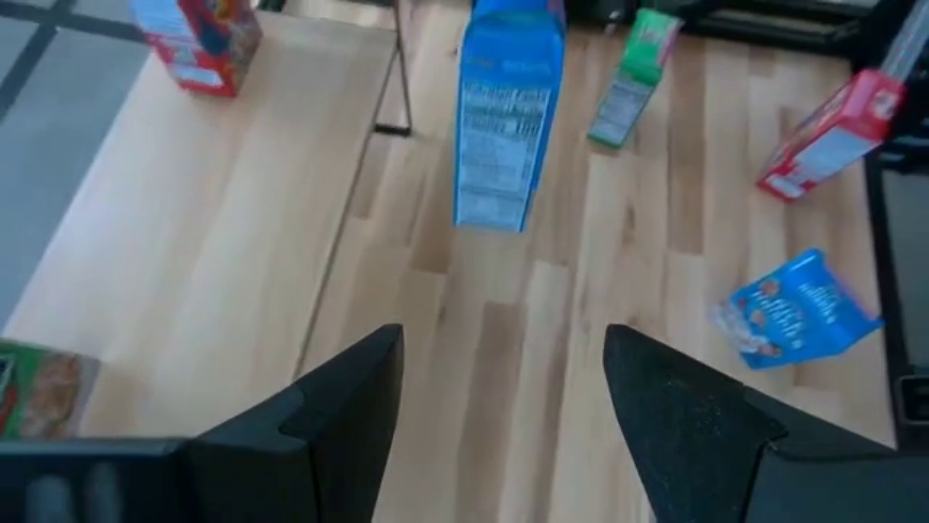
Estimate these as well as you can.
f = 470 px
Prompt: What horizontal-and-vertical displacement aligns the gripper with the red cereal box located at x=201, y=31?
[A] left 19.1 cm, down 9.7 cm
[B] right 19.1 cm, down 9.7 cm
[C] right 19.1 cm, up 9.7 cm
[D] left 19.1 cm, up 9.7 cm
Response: [D]

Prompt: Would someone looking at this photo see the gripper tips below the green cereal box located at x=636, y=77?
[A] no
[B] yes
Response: [B]

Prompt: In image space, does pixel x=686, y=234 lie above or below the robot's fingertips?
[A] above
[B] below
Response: [A]

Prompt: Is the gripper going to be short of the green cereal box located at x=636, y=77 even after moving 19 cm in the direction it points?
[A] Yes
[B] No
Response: [A]

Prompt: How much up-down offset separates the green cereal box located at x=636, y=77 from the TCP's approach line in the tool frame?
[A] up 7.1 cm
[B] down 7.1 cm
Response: [A]

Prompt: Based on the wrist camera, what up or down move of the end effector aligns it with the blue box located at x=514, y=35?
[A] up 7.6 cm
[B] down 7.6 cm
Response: [A]

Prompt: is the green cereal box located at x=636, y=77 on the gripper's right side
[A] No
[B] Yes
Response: [B]

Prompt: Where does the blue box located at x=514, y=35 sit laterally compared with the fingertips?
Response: Right 0.7 cm

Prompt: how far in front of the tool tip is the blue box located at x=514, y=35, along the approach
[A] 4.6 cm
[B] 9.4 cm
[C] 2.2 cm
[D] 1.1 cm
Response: [B]

